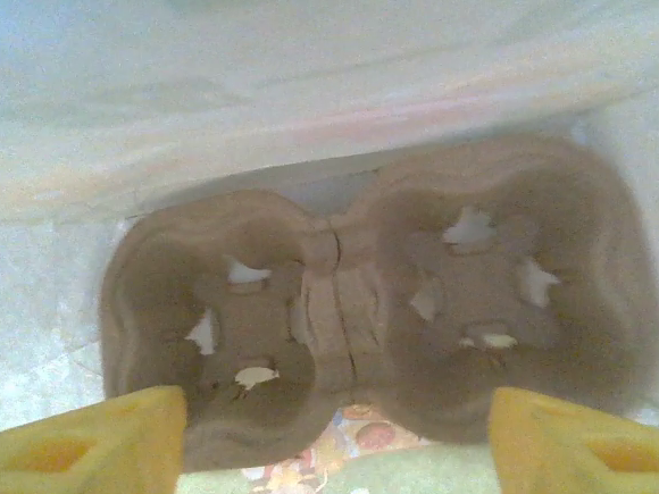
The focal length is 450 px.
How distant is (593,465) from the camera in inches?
2.43

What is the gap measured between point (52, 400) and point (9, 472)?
0.205m

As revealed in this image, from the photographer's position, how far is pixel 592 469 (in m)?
0.061

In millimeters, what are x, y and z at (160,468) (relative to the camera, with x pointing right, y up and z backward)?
(-31, -41, -83)

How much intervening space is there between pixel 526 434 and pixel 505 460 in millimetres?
14

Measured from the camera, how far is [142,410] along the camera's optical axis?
0.260ft

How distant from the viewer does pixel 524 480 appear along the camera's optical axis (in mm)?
78

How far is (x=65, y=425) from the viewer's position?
7.4 cm

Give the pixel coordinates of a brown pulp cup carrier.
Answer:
(377, 301)

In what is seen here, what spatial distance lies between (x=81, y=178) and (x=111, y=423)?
18.9 cm

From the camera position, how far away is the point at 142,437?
75 mm

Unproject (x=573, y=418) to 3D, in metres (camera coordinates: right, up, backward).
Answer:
(0.042, -0.029, -0.075)

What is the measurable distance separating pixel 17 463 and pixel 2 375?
0.697 feet

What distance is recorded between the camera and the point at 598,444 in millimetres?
70

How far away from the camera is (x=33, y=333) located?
235 mm
